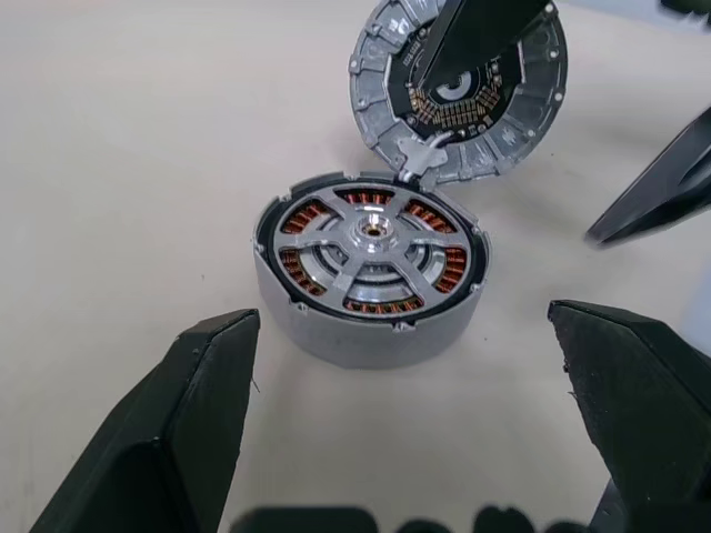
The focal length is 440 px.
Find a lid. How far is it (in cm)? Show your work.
Pixel: (468, 130)
Edges: (351, 94), (563, 94)
Span in pixels = 563 - 351 = 212 px
Actual span ≈ 8.4 cm
Depth = focal length * actual span / span in pixels = 440 * 8.4 / 212 = 17.4 cm
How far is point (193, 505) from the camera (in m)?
0.07
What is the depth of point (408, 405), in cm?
14.1
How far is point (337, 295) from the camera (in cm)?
14.4
